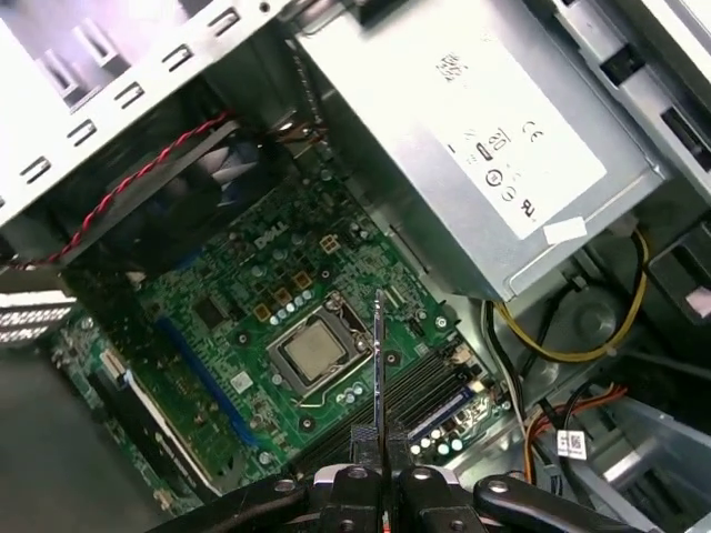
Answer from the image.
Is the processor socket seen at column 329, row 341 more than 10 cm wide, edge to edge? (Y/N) N
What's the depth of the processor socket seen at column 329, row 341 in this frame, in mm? The processor socket seen at column 329, row 341 sits about 305 mm away.
